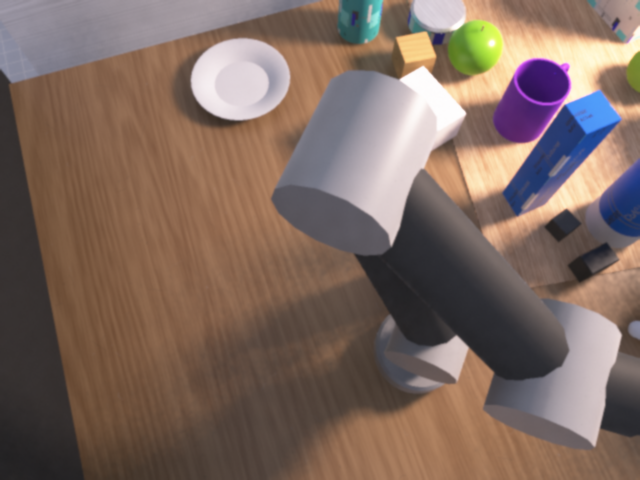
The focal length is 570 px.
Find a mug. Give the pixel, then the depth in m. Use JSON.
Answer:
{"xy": [525, 112], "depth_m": 0.762}

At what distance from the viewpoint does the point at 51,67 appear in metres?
1.124

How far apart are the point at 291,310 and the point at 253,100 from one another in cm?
32.3

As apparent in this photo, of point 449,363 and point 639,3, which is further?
point 639,3

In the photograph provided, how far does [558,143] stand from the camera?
0.634 meters

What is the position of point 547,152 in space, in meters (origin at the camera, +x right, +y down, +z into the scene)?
(0.263, -0.101, 0.660)

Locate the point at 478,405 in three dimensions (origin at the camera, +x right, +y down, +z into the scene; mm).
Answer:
(192, 201, 693)

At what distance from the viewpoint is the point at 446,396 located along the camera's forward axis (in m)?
0.696

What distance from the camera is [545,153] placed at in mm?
664

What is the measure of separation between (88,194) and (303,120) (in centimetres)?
32.0

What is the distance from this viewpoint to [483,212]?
2.573 ft

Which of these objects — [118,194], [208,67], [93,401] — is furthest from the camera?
[208,67]

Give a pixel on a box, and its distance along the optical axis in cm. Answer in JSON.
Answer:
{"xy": [561, 151], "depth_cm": 63.5}

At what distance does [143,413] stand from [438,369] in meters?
0.359

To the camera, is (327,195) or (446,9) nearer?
(327,195)

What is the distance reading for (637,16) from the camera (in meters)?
0.850

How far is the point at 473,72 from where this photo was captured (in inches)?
32.90

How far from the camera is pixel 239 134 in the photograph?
82.7 centimetres

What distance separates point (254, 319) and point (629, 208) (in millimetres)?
478
